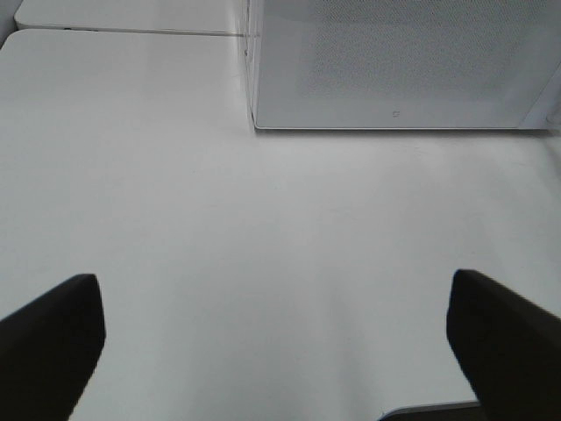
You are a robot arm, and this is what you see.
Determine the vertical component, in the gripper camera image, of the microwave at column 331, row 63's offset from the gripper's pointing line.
3.6 cm up
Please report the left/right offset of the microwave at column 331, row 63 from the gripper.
6.2 cm right
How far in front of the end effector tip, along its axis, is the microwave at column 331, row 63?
Approx. 37.9 cm
